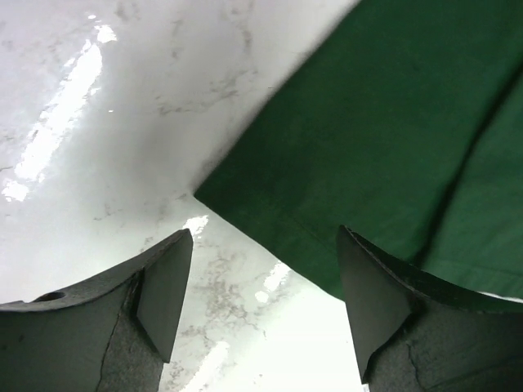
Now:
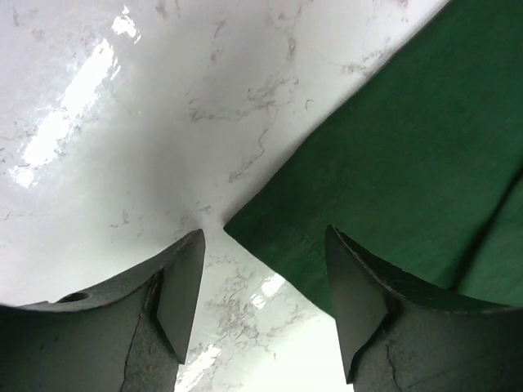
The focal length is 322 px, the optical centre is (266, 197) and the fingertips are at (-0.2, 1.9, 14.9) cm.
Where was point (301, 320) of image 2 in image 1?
[288, 297]
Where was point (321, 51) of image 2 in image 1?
[275, 40]
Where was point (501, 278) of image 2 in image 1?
[473, 234]
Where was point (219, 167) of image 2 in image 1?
[191, 157]
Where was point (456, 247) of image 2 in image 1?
[425, 206]
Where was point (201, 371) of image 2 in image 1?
[195, 353]
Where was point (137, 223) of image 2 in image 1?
[119, 214]
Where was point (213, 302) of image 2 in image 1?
[199, 285]
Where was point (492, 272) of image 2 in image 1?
[463, 228]
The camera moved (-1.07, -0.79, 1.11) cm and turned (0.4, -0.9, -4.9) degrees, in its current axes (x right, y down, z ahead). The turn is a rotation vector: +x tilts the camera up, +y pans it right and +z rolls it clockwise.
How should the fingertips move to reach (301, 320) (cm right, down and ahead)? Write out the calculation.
Same point in image 1: (288, 297)
Lens distortion: small
Corrected for the turn = (288, 297) rotated by (-0.4, 0.9, 4.9) degrees = (284, 301)
Parallax in y = 301 - 320 = -19 px
Pixels from centre = 301 - 197 = 104 px
Depth = (focal length * move down - pixels from centre * move ahead) / parallax = (322 * (-0.79) - 104 * 1.11) / (-19) = (-254.38 - 115.44) / (-19) = -369.82 / (-19) = 19.5 cm
Right of the camera = (x - centre x) * depth / focal length = (301 - 266) * 19.5 / 322 = 2.1 cm
Down from the camera = (y - centre y) * depth / focal length = (320 - 197) * 19.5 / 322 = 7.4 cm
Offset = (right, down, depth) - fingertips = (2.1, 7.4, 19.5) - (-0.2, 1.9, 14.9) = (2.3, 5.5, 4.6) cm
If I closed now, would that point be between the fingertips? no
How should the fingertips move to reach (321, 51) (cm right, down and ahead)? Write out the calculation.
Same point in image 1: (275, 40)
Lens distortion: small
Corrected for the turn = (275, 40) rotated by (-0.4, 0.9, 4.9) degrees = (293, 44)
Parallax in x = 293 - 321 = -28 px
Pixels from centre = 293 - 266 = 27 px
Depth = (focal length * move right - pixels from centre * move ahead) / parallax = (322 * (-1.07) - 27 * 1.11) / (-28) = (-344.54 - 29.97) / (-28) = -374.51 / (-28) = 13.4 cm
Right of the camera = (x - centre x) * depth / focal length = (321 - 266) * 13.4 / 322 = 2.3 cm
Down from the camera = (y - centre y) * depth / focal length = (51 - 197) * 13.4 / 322 = -6.1 cm
Offset = (right, down, depth) - fingertips = (2.3, -6.1, 13.4) - (-0.2, 1.9, 14.9) = (2.5, -8.0, -1.5) cm
If I closed now, would that point be between the fingertips? no
